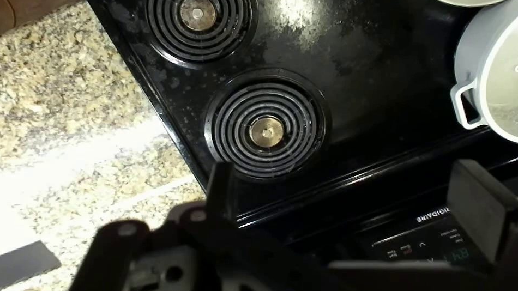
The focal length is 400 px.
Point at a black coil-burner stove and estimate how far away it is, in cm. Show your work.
Pixel: (286, 43)
Edge pixels: (144, 89), (477, 10)
Span in pixels = √((477 − 144)² + (89 − 10)²) = 342 px
Real span ≈ 57.7 cm
Distance = focal length × real span / span in pixels = 400 × 57.7 / 342 = 67.5 cm
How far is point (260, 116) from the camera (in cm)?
72.1
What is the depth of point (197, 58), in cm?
66.1
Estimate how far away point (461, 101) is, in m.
0.68
